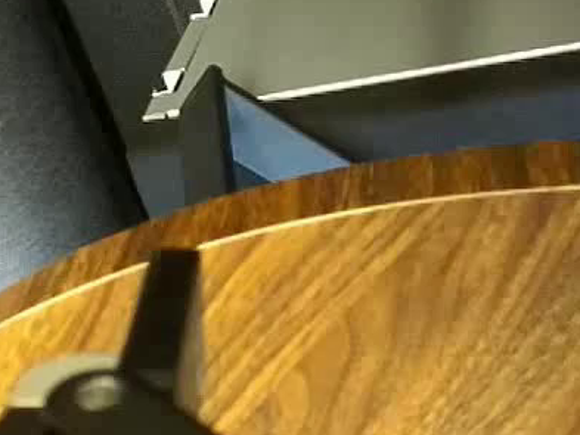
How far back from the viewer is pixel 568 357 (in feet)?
1.039

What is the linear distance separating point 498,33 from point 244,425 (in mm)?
637

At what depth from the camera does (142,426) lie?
0.362 ft

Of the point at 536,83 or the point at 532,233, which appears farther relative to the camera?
the point at 536,83

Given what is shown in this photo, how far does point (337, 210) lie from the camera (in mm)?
300

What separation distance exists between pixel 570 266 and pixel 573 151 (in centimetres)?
3.2

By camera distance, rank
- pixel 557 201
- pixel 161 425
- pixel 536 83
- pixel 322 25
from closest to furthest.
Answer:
pixel 161 425, pixel 557 201, pixel 536 83, pixel 322 25

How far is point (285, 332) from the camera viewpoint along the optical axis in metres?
0.325

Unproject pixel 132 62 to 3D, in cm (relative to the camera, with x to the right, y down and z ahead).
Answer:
(-21.7, -21.3, 147.8)

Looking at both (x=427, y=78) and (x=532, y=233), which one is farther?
(x=427, y=78)

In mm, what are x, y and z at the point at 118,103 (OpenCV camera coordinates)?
(-242, -161, 1522)

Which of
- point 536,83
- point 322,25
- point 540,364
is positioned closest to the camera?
point 540,364

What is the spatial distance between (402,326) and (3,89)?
95.2 cm

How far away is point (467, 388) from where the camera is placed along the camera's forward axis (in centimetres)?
32.8

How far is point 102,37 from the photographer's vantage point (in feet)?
4.795

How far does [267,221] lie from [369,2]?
75.2cm

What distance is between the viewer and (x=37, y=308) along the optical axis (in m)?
0.333

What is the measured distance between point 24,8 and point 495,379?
1.054m

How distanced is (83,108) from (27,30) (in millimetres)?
164

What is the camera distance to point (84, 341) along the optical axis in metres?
0.337

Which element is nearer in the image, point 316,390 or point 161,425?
point 161,425

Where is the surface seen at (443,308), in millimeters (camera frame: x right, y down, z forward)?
(44, 26, 312)

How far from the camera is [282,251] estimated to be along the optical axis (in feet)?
1.013
